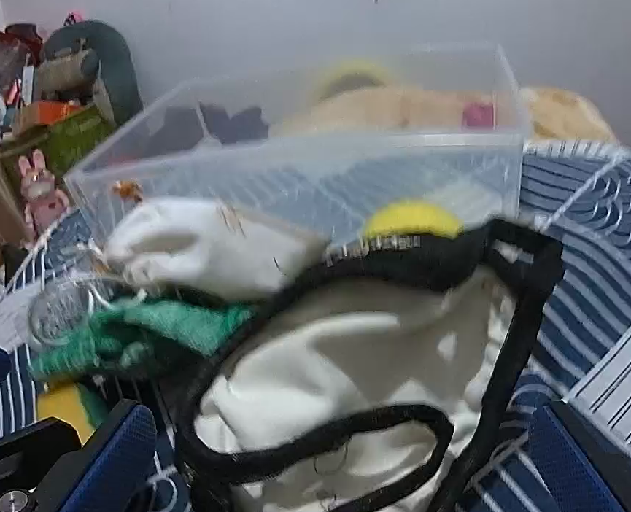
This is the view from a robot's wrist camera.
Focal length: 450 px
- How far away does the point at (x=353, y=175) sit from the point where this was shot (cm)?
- I'd estimate 20 cm.
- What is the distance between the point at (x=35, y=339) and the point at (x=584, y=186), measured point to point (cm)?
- Close to 34 cm.
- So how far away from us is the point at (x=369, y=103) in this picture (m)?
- I'd estimate 0.32 m.
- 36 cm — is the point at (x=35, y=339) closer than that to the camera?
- Yes
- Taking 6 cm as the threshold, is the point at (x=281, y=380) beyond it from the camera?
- Yes
